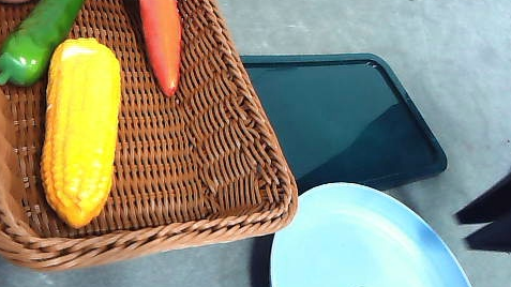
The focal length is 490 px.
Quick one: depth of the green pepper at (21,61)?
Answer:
Looks like 31.8 cm.
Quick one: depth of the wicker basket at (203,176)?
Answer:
Looks like 37.4 cm.
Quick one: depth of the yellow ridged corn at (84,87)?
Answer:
Looks like 31.1 cm.
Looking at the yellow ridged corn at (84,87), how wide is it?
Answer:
It's about 4.1 cm across.
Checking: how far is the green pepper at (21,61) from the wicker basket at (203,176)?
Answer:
They're about 14.7 cm apart.
